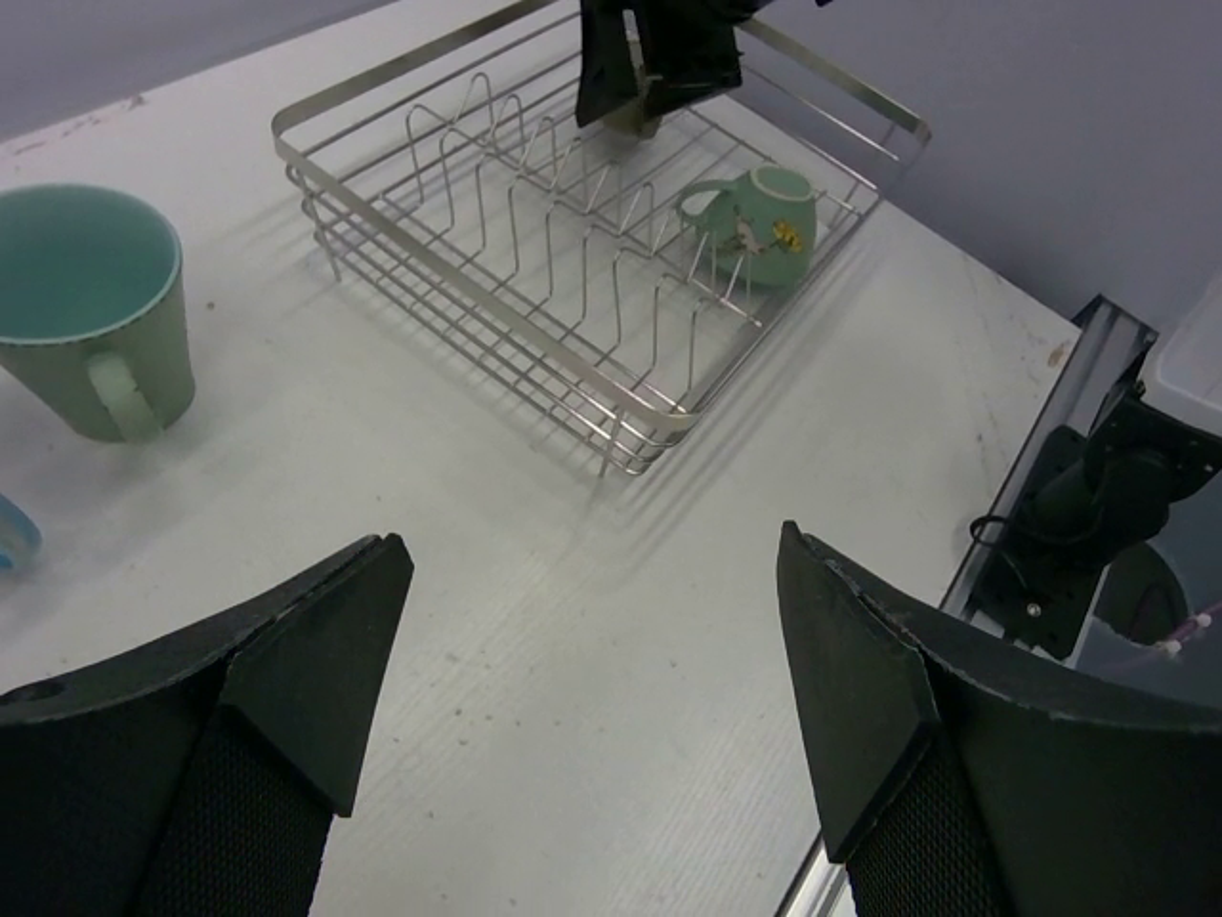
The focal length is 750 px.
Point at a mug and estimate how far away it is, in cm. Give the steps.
Pixel: (90, 258)
Edge pixels: (97, 188), (97, 438)
Apparent size = 438 − 188 = 250 px
Real size ≈ 13.3 cm
Depth = focal length × real size ÷ apparent size = 750 × 13.3 ÷ 250 = 39.9 cm
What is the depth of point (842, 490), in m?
0.53
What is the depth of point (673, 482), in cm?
49.7
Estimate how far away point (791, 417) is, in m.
0.55
